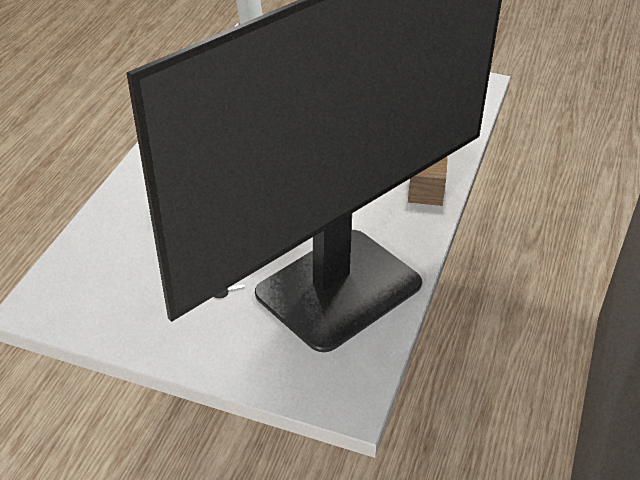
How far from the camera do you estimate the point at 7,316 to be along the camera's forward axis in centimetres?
130.1

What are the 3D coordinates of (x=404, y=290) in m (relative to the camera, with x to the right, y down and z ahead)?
(0.128, 0.077, 1.331)

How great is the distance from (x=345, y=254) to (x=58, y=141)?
1.578 m

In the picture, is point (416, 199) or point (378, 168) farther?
point (416, 199)

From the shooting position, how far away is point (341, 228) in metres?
1.270

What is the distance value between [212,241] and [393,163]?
0.319m

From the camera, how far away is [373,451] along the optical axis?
1.154 metres

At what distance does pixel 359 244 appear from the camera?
4.605 feet

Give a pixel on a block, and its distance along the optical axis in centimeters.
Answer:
(429, 185), 146.2 centimeters

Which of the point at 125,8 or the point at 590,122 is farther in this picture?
the point at 125,8

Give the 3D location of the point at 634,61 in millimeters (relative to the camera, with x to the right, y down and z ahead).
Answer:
(1064, -604, 2972)

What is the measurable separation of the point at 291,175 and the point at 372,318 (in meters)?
0.291

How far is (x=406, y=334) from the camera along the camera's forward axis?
128.1cm

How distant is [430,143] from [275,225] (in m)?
0.295

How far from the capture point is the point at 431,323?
2115 millimetres

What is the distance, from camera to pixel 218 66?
36.34 inches

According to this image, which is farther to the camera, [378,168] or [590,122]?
[590,122]

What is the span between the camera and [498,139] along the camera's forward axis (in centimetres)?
265.0
